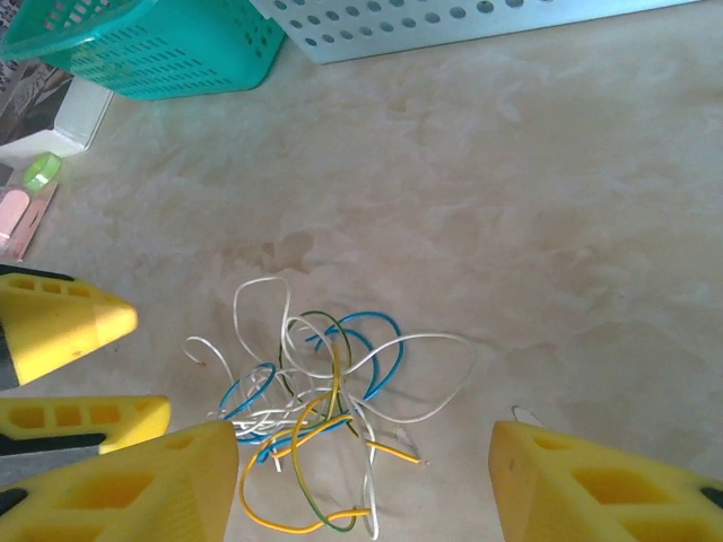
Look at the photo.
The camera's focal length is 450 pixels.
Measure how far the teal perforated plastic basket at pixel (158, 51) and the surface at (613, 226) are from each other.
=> Approximately 31 centimeters.
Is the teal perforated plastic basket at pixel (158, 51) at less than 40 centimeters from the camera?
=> Yes.
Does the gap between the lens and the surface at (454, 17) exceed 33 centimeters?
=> No.
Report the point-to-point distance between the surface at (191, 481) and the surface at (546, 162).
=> Approximately 19 centimeters.
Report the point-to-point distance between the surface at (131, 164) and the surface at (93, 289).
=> Approximately 22 centimeters.
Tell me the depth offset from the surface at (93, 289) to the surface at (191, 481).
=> Approximately -16 centimeters.
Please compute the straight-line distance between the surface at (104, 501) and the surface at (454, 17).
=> Approximately 26 centimeters.
